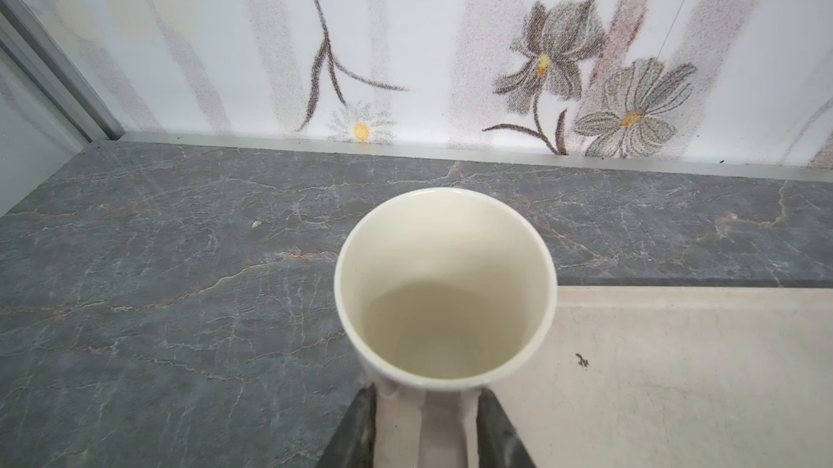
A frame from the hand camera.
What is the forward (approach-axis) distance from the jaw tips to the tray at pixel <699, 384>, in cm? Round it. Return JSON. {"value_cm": 6}
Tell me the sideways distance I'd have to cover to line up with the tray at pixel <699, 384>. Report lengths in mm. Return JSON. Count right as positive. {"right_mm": 155}
